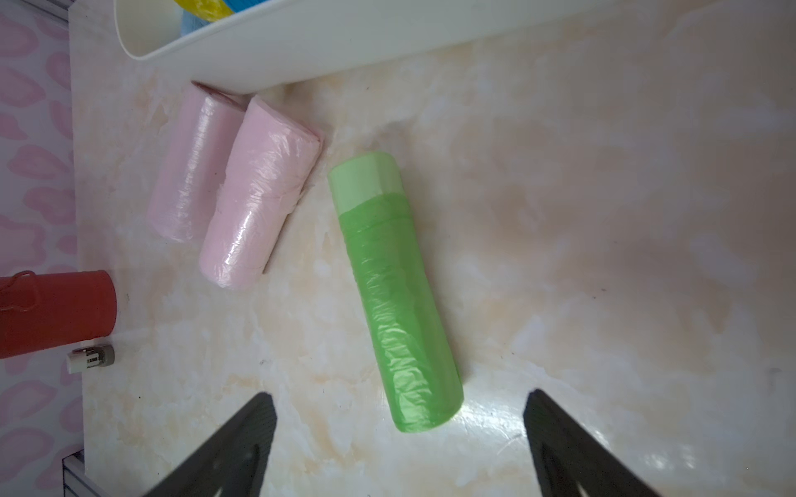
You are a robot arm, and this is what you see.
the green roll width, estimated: 4.0 cm.
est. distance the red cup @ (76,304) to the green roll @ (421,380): 47.0 cm.
